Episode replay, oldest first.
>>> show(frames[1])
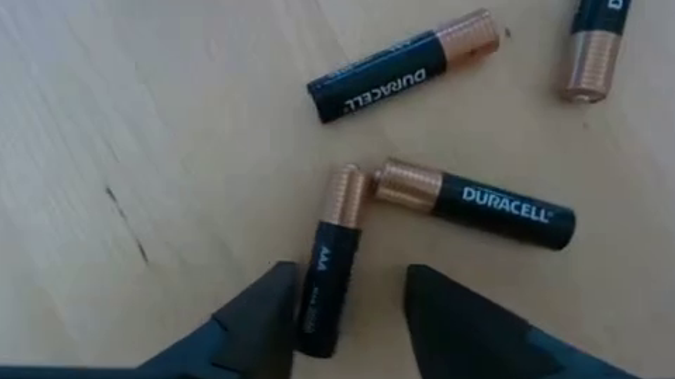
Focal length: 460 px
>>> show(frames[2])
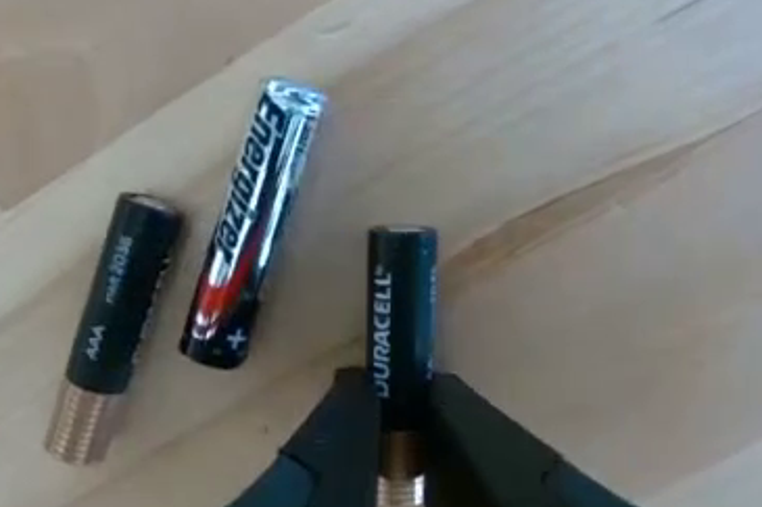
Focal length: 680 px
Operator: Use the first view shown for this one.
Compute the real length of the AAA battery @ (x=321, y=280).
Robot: Around 43 millimetres
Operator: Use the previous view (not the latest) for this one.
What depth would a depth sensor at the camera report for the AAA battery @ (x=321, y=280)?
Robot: Around 98 millimetres
